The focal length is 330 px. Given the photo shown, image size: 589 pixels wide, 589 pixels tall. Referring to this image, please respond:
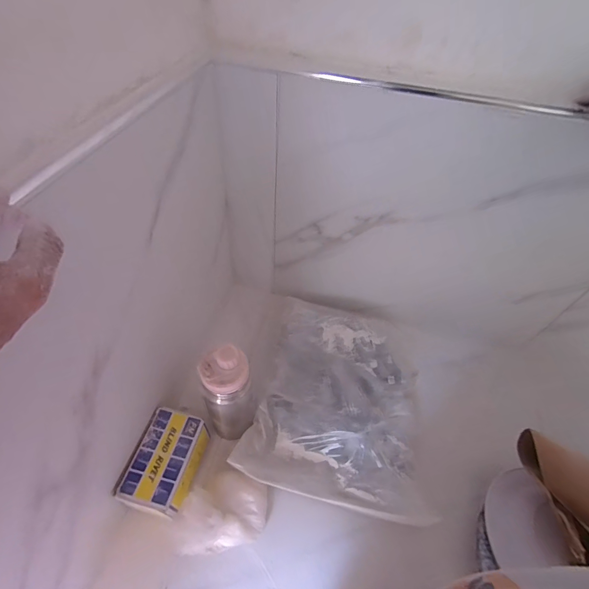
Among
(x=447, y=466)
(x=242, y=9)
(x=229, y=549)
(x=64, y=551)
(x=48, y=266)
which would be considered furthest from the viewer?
(x=447, y=466)

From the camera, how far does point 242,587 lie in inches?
19.53

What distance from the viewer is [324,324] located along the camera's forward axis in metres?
0.728

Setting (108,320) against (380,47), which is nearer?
(108,320)

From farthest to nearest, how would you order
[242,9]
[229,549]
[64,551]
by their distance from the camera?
1. [229,549]
2. [242,9]
3. [64,551]

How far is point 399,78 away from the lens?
47.5 cm

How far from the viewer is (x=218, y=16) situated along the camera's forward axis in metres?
0.464

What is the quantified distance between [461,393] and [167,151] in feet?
2.424

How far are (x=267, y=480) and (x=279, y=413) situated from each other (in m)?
0.107

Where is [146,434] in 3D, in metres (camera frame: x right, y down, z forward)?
(-0.239, 0.226, 0.536)

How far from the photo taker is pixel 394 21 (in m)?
0.438

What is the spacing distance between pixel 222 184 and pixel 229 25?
247 mm

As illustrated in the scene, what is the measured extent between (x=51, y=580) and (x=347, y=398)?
18.19 inches

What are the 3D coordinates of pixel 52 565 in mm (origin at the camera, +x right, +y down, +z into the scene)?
(-284, 318, 389)

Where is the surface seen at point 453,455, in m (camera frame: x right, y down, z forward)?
(0.345, 0.351, 0.722)

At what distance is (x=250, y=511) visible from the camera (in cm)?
52.4

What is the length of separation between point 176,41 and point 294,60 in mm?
165

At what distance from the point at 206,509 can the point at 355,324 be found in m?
0.434

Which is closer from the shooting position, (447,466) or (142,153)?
(142,153)

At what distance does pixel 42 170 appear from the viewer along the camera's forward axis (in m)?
0.273

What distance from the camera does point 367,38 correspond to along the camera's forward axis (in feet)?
1.496

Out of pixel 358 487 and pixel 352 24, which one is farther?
pixel 358 487

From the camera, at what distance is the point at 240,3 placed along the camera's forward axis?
0.454m
